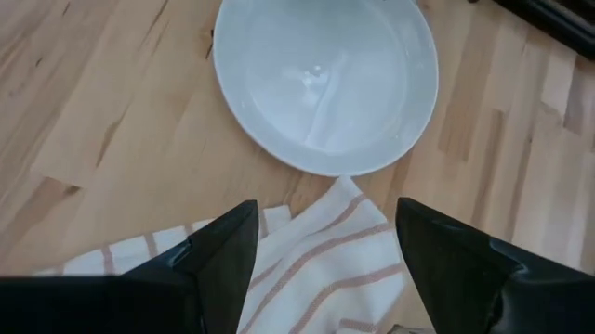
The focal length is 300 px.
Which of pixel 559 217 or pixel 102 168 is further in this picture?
pixel 559 217

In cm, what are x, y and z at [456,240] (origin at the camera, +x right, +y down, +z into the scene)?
(3.8, 1.8, 7.2)

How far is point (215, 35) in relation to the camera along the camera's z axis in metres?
0.271

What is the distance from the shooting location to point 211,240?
0.238 ft

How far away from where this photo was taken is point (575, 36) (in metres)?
0.402

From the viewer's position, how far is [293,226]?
275 millimetres

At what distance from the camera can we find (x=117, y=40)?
0.871 feet

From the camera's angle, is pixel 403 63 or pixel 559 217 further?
pixel 559 217

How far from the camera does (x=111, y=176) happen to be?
254 mm

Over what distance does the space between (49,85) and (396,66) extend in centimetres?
33.4

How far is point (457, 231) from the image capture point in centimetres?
7.7

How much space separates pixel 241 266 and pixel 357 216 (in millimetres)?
176

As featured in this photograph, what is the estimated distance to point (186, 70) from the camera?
27.9cm

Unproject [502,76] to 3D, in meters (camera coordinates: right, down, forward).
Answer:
(0.260, -0.115, 0.379)

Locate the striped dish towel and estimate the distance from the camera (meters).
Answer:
(307, 270), 0.237 meters

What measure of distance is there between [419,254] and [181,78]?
259 millimetres

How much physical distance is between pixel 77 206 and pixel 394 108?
1.038ft
